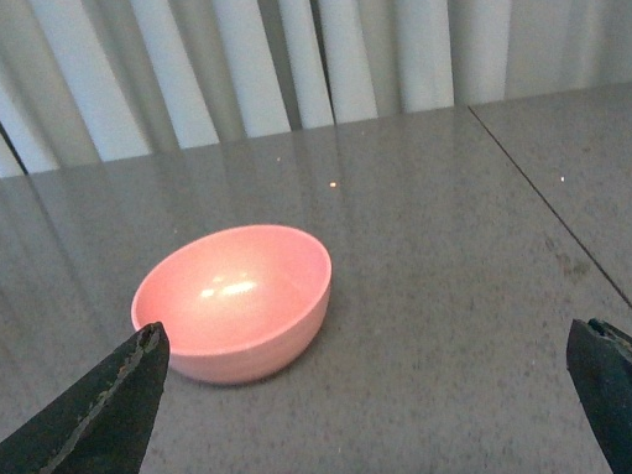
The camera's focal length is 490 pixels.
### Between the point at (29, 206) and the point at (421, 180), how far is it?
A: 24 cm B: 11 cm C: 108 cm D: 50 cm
D

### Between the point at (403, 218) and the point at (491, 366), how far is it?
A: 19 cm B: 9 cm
A

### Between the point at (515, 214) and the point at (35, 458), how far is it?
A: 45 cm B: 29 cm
A

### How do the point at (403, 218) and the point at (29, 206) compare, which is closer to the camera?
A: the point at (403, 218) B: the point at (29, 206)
A

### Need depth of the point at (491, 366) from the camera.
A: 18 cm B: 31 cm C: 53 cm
B

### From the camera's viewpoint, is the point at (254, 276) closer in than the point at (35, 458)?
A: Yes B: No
B

